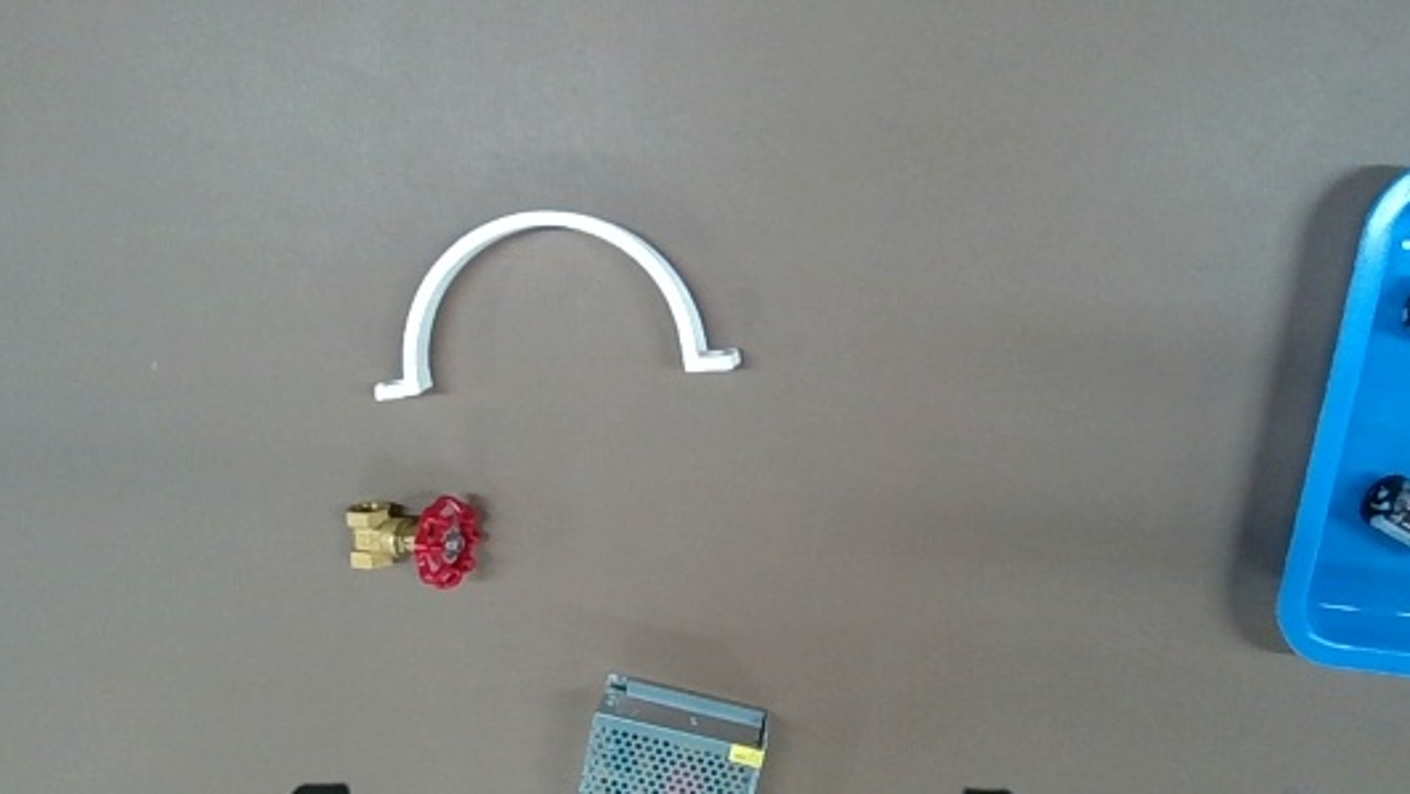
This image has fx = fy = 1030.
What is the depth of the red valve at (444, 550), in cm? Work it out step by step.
Physical size ≈ 5.0 cm
Edges: (435, 587), (457, 500)
Apparent size = √((457 - 435)² + (587 - 500)²) = 90 px
Depth = focal length × physical size / apparent size = 1030 × 5.0 / 90 = 57.2 cm
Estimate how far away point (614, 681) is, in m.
0.611
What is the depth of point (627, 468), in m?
0.585
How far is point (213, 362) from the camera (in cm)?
59.2
